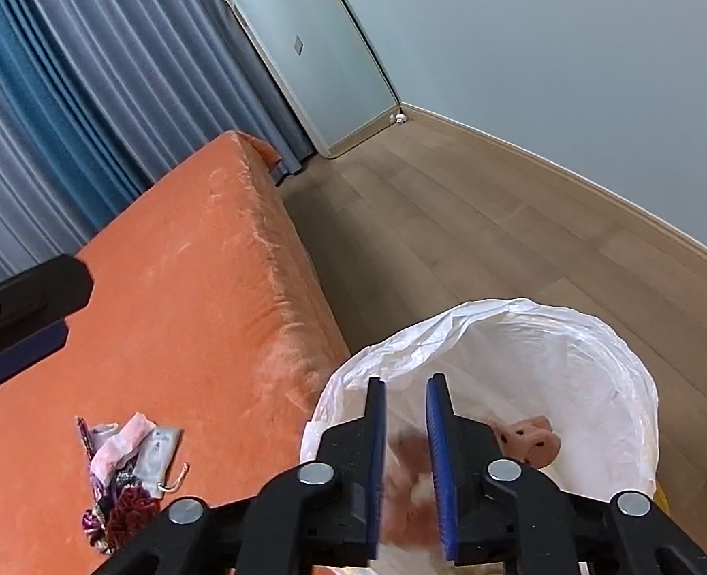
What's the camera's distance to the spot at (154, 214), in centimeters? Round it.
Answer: 122
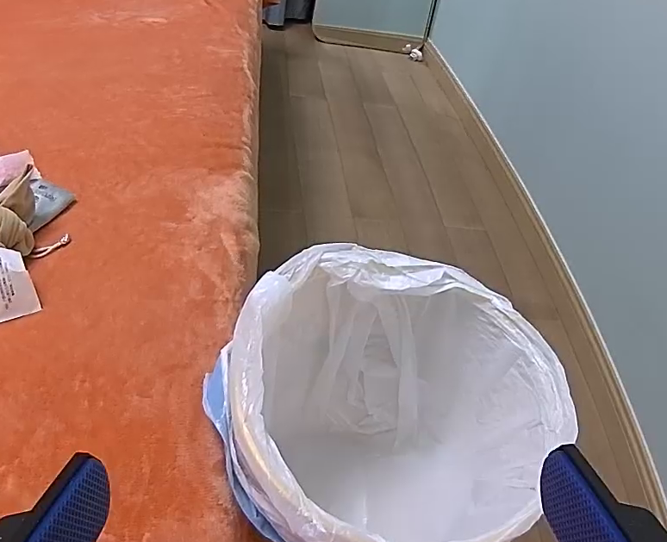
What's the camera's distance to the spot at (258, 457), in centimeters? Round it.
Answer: 30
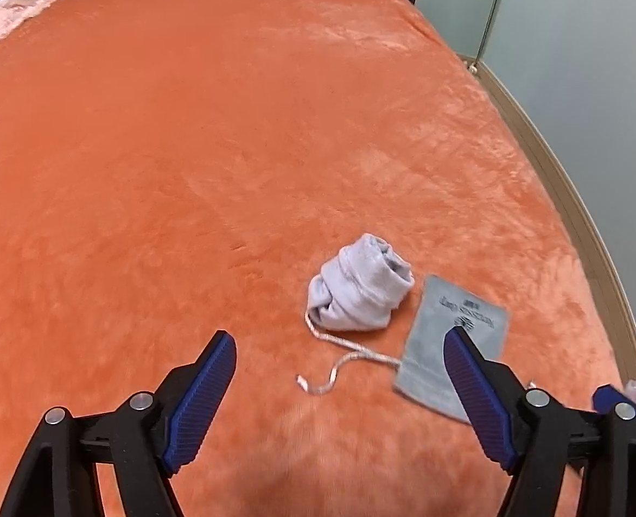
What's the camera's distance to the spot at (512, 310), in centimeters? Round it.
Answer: 24
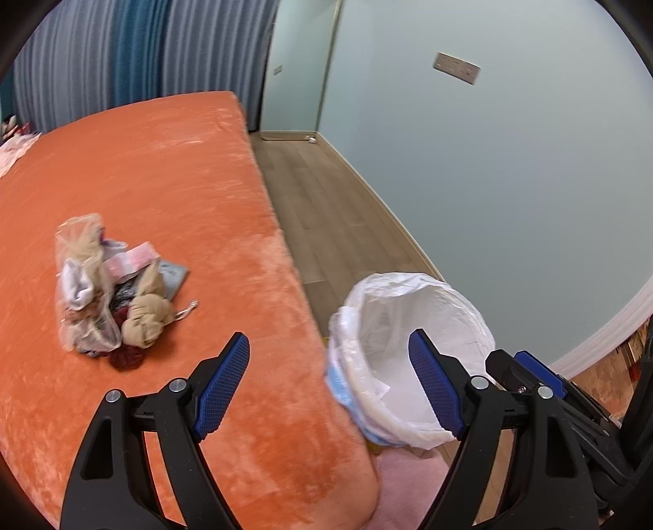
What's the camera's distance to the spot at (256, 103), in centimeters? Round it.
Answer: 163
